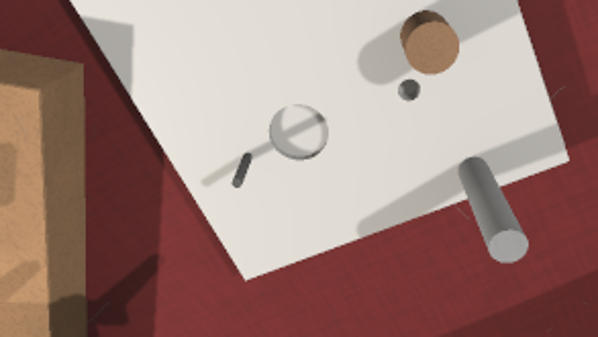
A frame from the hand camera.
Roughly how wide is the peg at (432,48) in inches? 0.8 inches
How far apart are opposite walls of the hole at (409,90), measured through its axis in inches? 0.4 inches
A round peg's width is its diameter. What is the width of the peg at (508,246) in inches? 0.6 inches
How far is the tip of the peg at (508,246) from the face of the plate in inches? 2.7 inches
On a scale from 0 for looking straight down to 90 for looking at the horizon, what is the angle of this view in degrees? 26 degrees
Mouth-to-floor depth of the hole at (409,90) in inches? 0.4 inches
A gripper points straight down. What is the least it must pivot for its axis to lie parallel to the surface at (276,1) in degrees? 90 degrees
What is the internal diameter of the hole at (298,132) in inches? 1.1 inches
